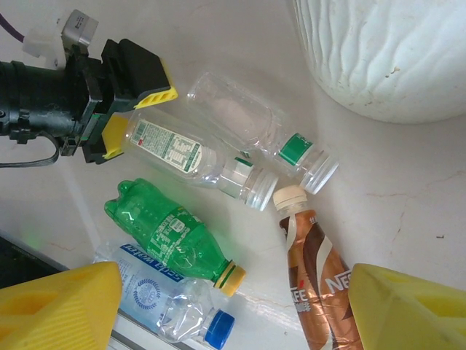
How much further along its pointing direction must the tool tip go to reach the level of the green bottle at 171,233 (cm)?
15.0
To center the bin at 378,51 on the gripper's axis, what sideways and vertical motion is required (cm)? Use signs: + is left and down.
[-8.0, -6.3]
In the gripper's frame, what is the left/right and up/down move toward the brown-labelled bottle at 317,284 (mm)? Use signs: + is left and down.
[-70, 120]
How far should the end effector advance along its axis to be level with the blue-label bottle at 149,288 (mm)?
129
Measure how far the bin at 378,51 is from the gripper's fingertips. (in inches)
5.8
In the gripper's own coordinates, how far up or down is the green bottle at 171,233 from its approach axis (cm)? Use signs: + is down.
10.1
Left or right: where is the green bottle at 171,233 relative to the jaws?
left
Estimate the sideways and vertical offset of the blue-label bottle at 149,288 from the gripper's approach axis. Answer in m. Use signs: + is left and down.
[0.083, 0.152]
